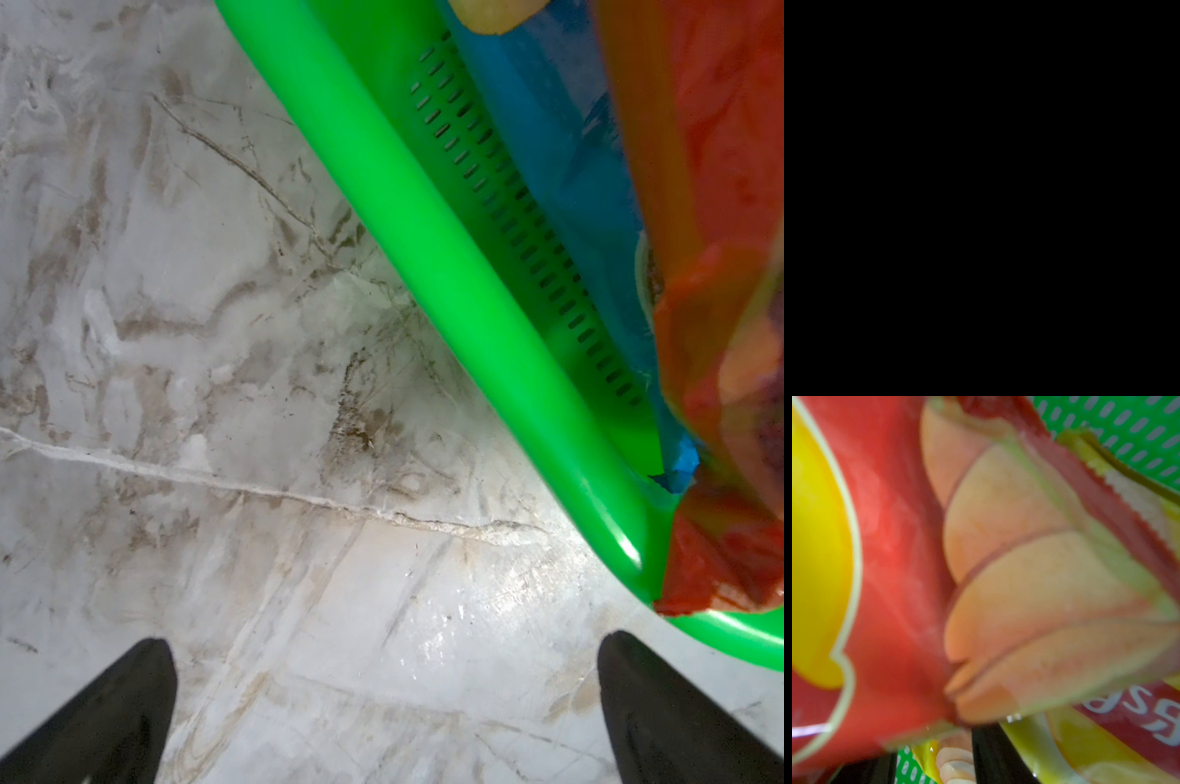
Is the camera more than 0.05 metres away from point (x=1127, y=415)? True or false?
True

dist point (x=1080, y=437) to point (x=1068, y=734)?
Approx. 0.122 metres

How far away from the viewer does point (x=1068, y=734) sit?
Approx. 0.102 metres

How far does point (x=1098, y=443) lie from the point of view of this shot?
Approx. 0.112 metres

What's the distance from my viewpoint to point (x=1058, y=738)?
Approx. 0.102 metres

